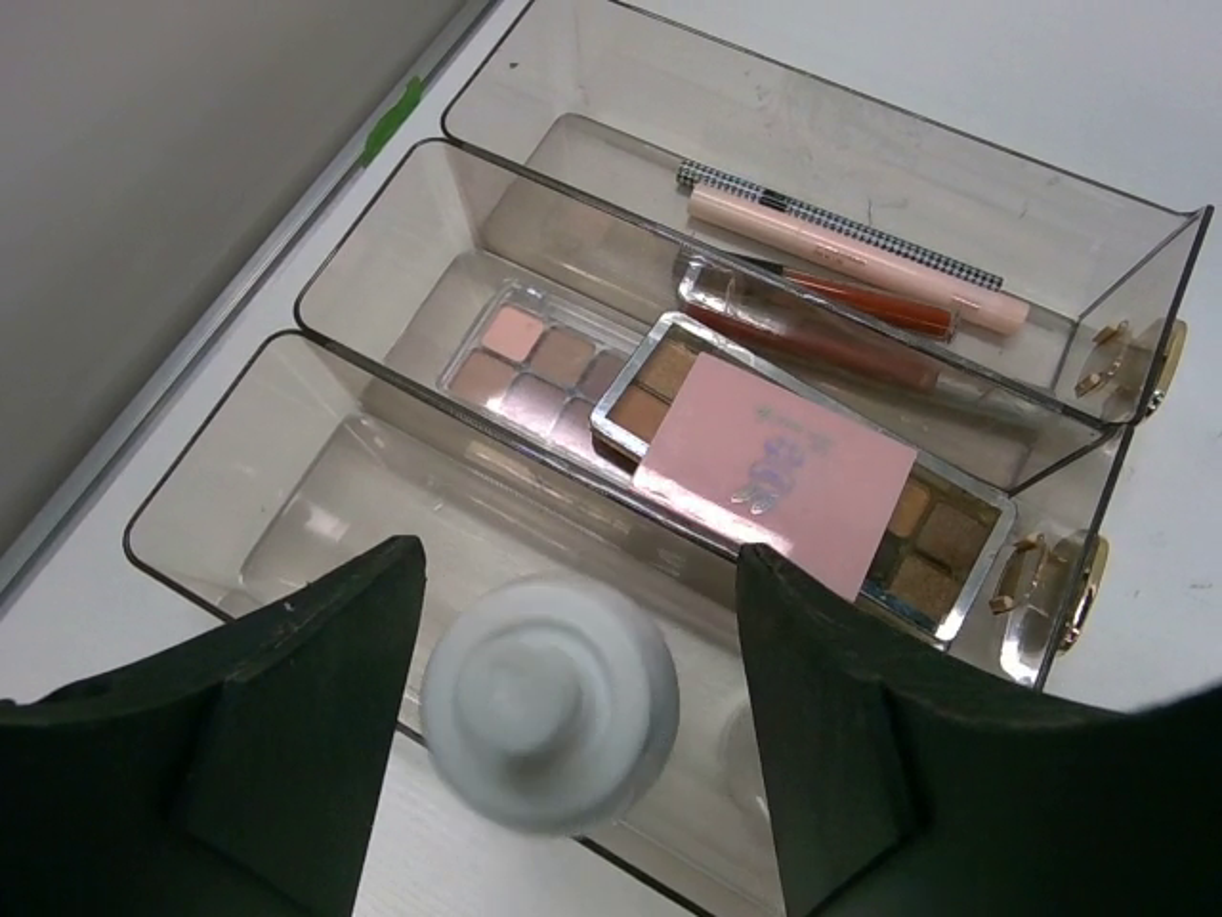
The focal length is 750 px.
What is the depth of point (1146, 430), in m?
0.261
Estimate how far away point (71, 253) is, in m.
0.277
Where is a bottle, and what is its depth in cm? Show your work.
Pixel: (548, 696)
Edge pixels: (549, 577), (549, 833)
Apparent span = 833 − 577 = 256 px
Real span ≈ 3.5 cm
Depth = focal length × real span / apparent span = 750 × 3.5 / 256 = 10.3 cm
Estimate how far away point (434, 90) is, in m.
0.325
